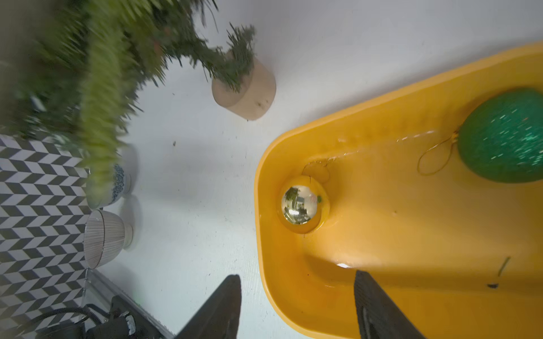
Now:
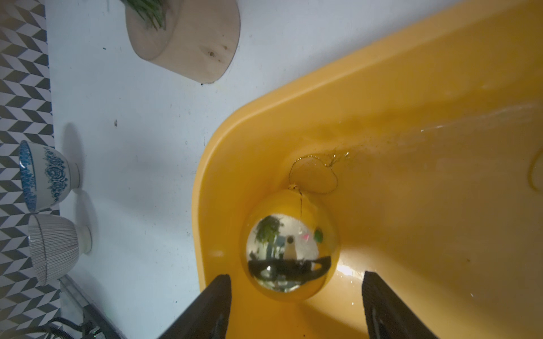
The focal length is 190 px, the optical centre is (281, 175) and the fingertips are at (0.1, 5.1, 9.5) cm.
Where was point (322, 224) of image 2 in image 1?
[321, 193]
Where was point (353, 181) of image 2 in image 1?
[337, 175]
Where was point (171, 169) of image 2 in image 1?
[218, 174]
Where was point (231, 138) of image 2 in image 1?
[279, 146]
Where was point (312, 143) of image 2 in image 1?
[316, 154]
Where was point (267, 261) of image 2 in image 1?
[292, 209]
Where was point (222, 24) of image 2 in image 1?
[267, 90]
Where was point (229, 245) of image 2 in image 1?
[267, 209]
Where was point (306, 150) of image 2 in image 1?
[313, 157]
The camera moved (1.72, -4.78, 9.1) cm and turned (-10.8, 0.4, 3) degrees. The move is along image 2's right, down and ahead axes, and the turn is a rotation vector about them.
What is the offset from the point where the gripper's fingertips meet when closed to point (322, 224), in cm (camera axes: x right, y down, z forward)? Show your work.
Same point in image 1: (321, 193)
Lens distortion: small
With the camera's turn undone = (321, 193) rotated by (10.8, -0.4, -3) degrees = (320, 155)
Shift in y = 155 - 224 = -69 px
Pixels from centre = 155 - 175 = -20 px
Depth = (focal length · move down - pixels from centre · move ahead) / shift = (190 · (-4.78) - (-20) · 9.1) / (-69) = (-908.2 - (-182)) / (-69) = -726.2 / (-69) = 10.5 cm
Right of the camera ≈ 2.3 cm
Down from the camera ≈ 2.5 cm
Offset = (right, down, depth) - fingertips = (2.3, 2.5, 10.5) - (0.1, 5.1, 9.5) = (2.2, -2.6, 1.0) cm
Between the fingers? no
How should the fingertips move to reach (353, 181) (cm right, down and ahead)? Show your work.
Same point in image 1: (337, 175)
Lens distortion: small
With the camera's turn undone = (337, 175) rotated by (10.8, -0.4, -3) degrees = (336, 136)
Shift in y = 136 - 181 = -45 px
Pixels from centre = 136 - 175 = -39 px
Depth = (focal length · move down - pixels from centre · move ahead) / shift = (190 · (-4.78) - (-39) · 9.1) / (-45) = (-908.2 - (-354.9)) / (-45) = -553.3 / (-45) = 12.3 cm
Right of the camera = (x - centre x) · depth / focal length = (353 - 281) · 12.3 / 190 = 4.7 cm
Down from the camera = (y - centre y) · depth / focal length = (181 - 175) · 12.3 / 190 = 0.4 cm
Offset = (right, down, depth) - fingertips = (4.7, 0.4, 12.3) - (0.1, 5.1, 9.5) = (4.6, -4.7, 2.8) cm
Between the fingers? no
